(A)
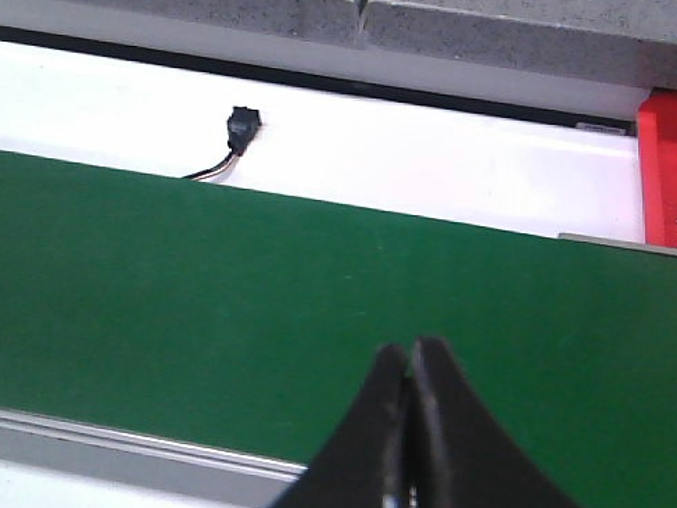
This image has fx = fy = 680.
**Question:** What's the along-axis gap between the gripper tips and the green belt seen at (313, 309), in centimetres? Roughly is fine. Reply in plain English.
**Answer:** 21cm more.

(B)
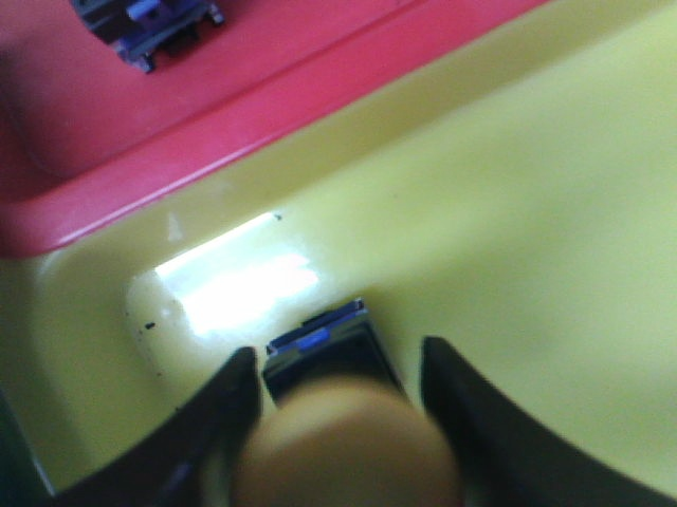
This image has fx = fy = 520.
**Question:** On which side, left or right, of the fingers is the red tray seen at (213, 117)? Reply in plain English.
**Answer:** Left, as far as I can tell.

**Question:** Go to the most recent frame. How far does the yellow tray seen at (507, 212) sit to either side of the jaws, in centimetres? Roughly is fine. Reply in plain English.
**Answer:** Probably 5cm right.

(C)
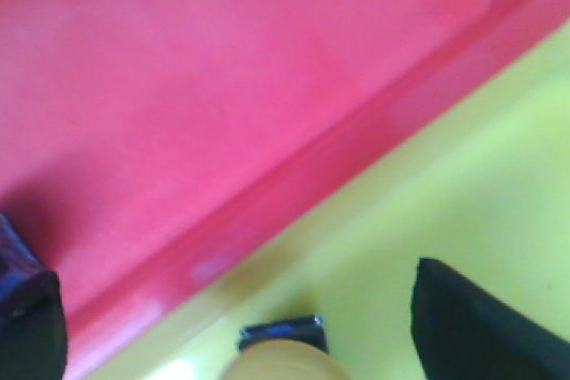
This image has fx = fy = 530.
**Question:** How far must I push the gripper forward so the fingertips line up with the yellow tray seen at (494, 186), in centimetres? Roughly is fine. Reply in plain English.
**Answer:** About 9cm.

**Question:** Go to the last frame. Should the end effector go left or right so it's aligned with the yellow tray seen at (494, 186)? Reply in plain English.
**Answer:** Should be right.

